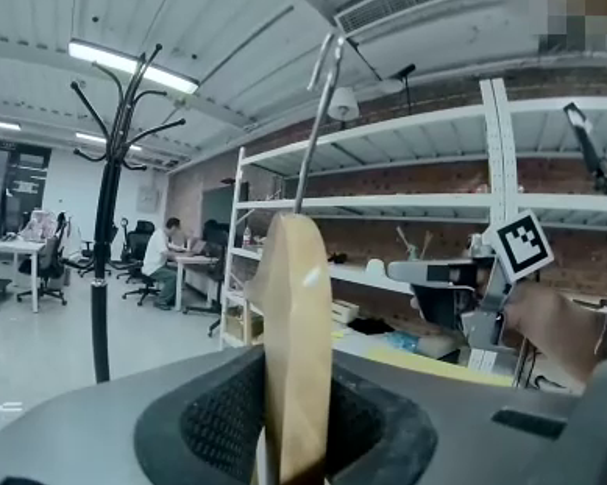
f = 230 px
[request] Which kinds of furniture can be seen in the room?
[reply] Desks, office chairs, shelves, a coat stand
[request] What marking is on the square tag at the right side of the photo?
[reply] It has a blocky black-and-white pattern, like a fiducial marker.
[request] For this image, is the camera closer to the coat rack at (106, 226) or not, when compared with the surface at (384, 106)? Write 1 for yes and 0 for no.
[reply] 1
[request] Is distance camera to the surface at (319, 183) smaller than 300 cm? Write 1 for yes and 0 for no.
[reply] 1
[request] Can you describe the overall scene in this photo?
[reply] A gripper holds a wooden piece with a thin metal rod sticking up from it, in an office-like workspace. White shelving stands against a brick wall on the right, with a hand-held device bearing a square tag in front of it. On the left are a black coat stand and a person sitting at a desk in the background.
